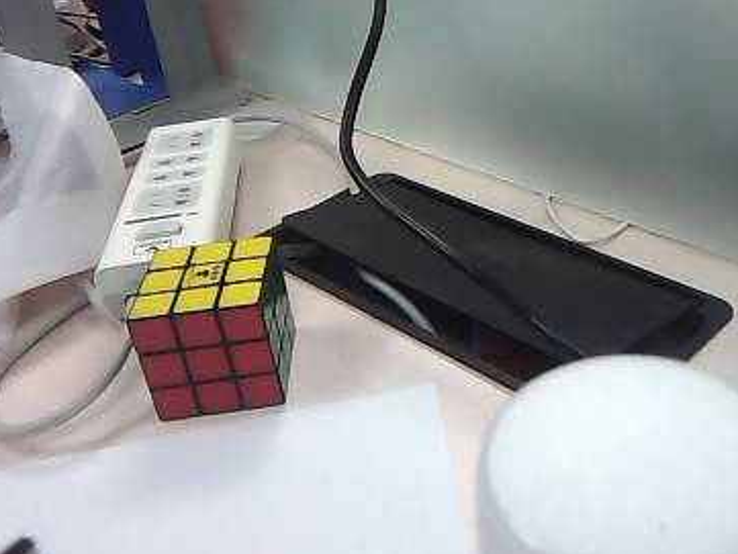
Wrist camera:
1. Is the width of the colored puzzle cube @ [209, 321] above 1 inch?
yes
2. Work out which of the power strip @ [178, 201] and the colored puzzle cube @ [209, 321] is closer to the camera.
colored puzzle cube
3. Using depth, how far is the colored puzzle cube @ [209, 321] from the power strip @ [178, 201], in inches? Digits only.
5.5
